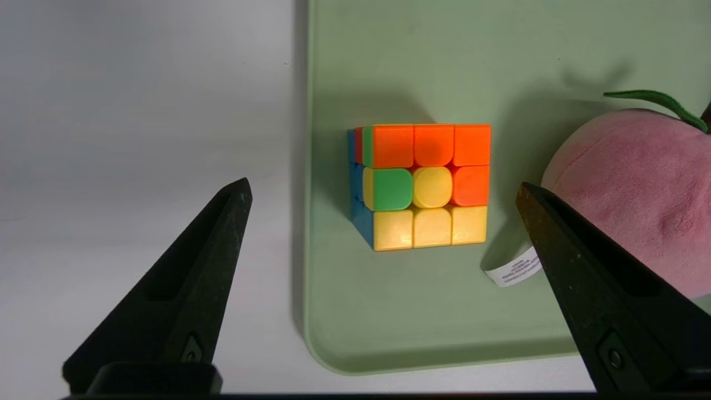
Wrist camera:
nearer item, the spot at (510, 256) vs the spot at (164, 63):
spot at (164, 63)
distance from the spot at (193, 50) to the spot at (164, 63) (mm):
16
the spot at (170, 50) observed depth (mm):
182
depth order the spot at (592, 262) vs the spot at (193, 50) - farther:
spot at (193, 50)
